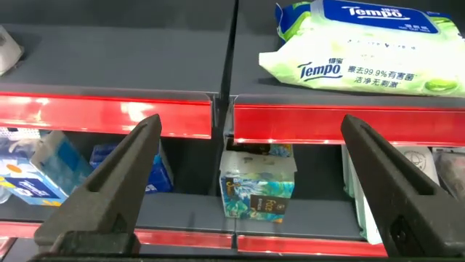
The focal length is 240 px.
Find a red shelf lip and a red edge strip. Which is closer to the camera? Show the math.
Red shelf lip: at (44, 111), depth ≈ 25.1 cm
Red edge strip: at (13, 229), depth ≈ 59.5 cm
Depths: 25.1 < 59.5
Answer: red shelf lip
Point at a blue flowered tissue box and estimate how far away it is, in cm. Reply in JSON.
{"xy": [46, 168], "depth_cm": 48.7}
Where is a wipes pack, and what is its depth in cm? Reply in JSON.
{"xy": [364, 47], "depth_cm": 20.1}
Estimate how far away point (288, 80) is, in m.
0.233
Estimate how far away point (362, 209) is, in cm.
53.6
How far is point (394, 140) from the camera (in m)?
0.233
